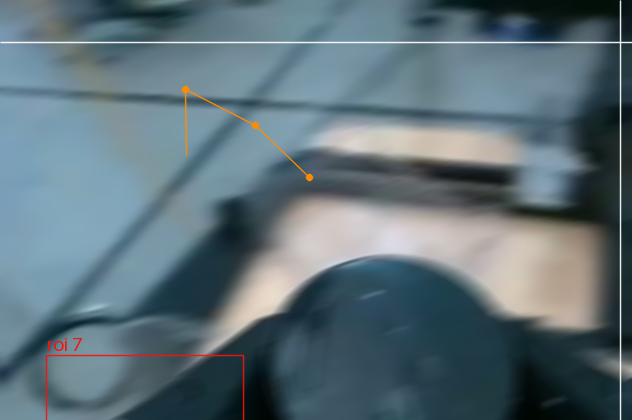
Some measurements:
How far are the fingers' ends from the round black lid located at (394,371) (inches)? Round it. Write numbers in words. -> One inch
